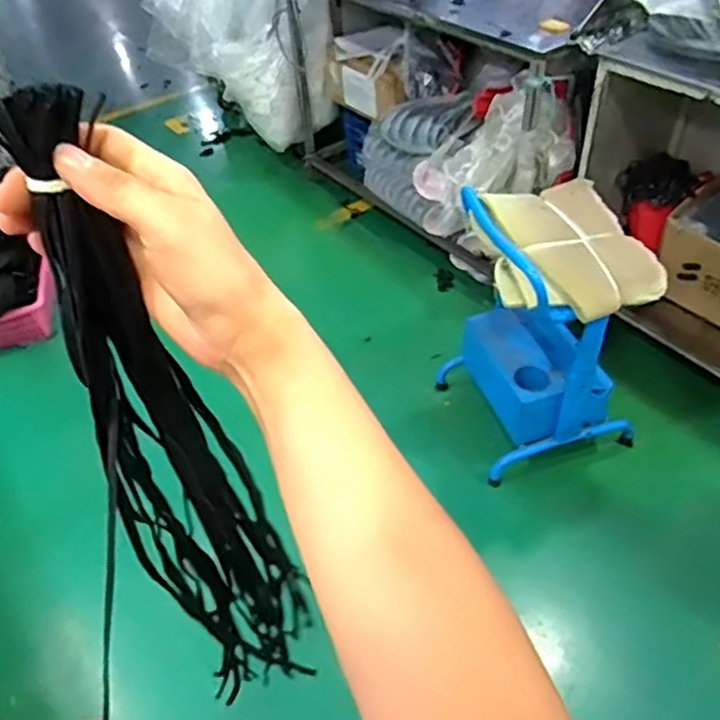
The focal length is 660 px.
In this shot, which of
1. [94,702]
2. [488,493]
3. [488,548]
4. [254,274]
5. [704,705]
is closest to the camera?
[254,274]

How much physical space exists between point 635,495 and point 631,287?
568 mm

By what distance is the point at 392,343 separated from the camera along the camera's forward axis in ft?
6.770

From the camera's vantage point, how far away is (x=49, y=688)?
133.8 centimetres

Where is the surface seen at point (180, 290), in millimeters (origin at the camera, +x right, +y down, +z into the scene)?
(-76, -29, 278)

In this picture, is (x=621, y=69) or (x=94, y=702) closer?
(x=94, y=702)

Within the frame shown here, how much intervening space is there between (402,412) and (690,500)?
0.767 meters

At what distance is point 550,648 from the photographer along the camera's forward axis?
1.366 metres

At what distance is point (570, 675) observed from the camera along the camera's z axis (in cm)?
132.6

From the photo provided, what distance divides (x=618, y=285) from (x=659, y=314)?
27.35 inches

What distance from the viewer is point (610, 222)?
1.423 meters

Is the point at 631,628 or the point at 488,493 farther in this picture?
the point at 488,493

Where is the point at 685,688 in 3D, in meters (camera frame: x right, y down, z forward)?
(0.601, 0.608, 1.220)

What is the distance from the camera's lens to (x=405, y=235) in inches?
98.14

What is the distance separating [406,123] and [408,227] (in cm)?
41.4

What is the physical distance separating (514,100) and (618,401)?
87.8cm

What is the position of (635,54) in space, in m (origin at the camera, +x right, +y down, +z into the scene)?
(0.679, -0.754, 1.629)

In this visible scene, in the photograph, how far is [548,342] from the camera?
1.551 metres

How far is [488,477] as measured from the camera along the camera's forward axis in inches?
65.92

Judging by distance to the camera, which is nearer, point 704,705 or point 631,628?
point 704,705

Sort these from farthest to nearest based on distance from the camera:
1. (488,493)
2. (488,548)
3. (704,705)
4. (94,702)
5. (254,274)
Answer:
(488,493) > (488,548) > (94,702) > (704,705) > (254,274)

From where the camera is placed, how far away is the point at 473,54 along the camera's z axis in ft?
7.242

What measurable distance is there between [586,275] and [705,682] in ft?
2.561
